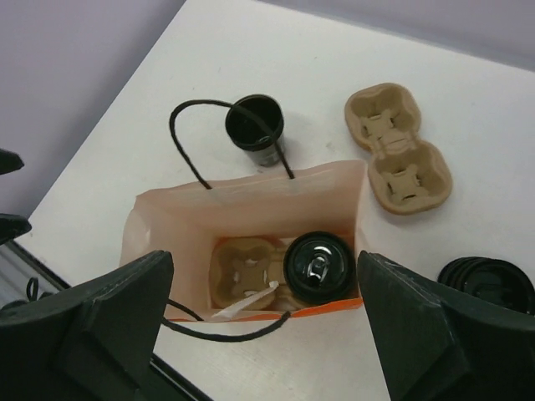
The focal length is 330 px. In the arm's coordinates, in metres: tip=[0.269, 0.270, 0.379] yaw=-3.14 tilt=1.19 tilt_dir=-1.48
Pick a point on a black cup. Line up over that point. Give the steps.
Black cup: at (246, 134)
Going straight down, the gripper lands at: (311, 280)
Gap right in the image: about -0.106 m
Gap up in the image: about 0.246 m
Image right, in the arm's axes = (cos(yaw), sin(yaw)) = (cos(-3.14), sin(-3.14)) = (-1.000, -0.002)
Image up, in the arm's axes = (-sin(yaw), cos(yaw)) = (0.002, -1.000)
Move = gap right * image right + gap up * image up = -0.106 * (-1.000, -0.002) + 0.246 * (0.002, -1.000) = (0.106, -0.246) m
New position = tip + move = (0.269, 0.270) + (0.106, -0.246) = (0.375, 0.024) m
Distance to move = sqrt(0.106^2 + (-0.246)^2) = 0.268 m
Lined up before moving (within 0.02 m)? 0.268 >= 0.02, so no
